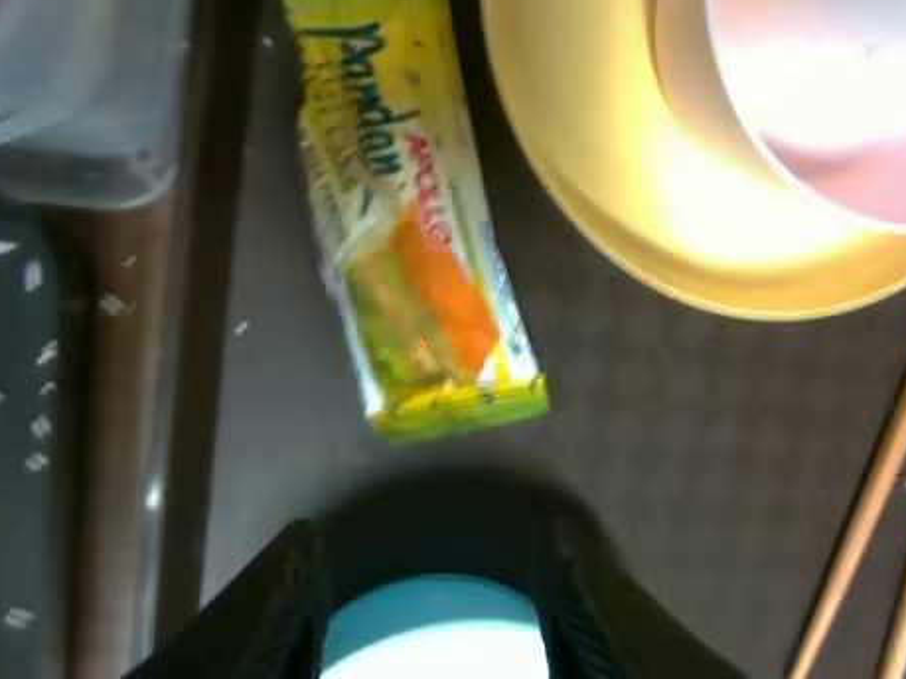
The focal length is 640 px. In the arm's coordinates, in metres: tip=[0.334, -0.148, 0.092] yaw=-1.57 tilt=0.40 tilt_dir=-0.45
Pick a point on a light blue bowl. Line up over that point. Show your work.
Light blue bowl: pixel (431, 636)
Going straight down, the gripper lands at: (368, 419)
Gap right in the image ≈ 0.013 m
Gap up in the image ≈ -0.048 m
Image right, in the arm's axes = (cos(yaw), sin(yaw)) = (cos(-1.57), sin(-1.57)) = (0.001, -1.000)
Image up, in the arm's axes = (-sin(yaw), cos(yaw)) = (1.000, 0.001)
Move = gap right × image right + gap up × image up = 0.013 × (0.001, -1.000) + (-0.048) × (1.000, 0.001) = (-0.048, -0.013) m
Target = tip + move = (0.334, -0.148) + (-0.048, -0.013) = (0.286, -0.161) m
Distance to move = √((-0.048)² + (-0.013)²) = 0.050 m
Lined up to begin with (within 0.02 m)? 0.050 ≥ 0.02, so no
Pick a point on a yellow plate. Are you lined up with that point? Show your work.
Yellow plate: pixel (618, 226)
Going straight down, the gripper lands at: (368, 419)
Gap right in the image ≈ 0.075 m
Gap up in the image ≈ 0.053 m
Image right, in the arm's axes = (cos(yaw), sin(yaw)) = (cos(-1.57), sin(-1.57)) = (0.001, -1.000)
Image up, in the arm's axes = (-sin(yaw), cos(yaw)) = (1.000, 0.001)
Move = gap right × image right + gap up × image up = 0.075 × (0.001, -1.000) + 0.053 × (1.000, 0.001) = (0.053, -0.075) m
Target = tip + move = (0.334, -0.148) + (0.053, -0.075) = (0.387, -0.223) m
Distance to move = √(0.053² + (-0.075)²) = 0.092 m
Lined up (within 0.02 m)? 0.092 ≥ 0.02, so no
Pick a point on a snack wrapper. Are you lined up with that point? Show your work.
Snack wrapper: pixel (411, 226)
Going straight down, the gripper lands at: (368, 419)
Gap right in the image ≈ 0.013 m
Gap up in the image ≈ 0.052 m
Image right, in the arm's axes = (cos(yaw), sin(yaw)) = (cos(-1.57), sin(-1.57)) = (0.001, -1.000)
Image up, in the arm's axes = (-sin(yaw), cos(yaw)) = (1.000, 0.001)
Move = gap right × image right + gap up × image up = 0.013 × (0.001, -1.000) + 0.052 × (1.000, 0.001) = (0.052, -0.013) m
Target = tip + move = (0.334, -0.148) + (0.052, -0.013) = (0.386, -0.161) m
Distance to move = √(0.052² + (-0.013)²) = 0.054 m
Lined up (within 0.02 m)? 0.054 ≥ 0.02, so no
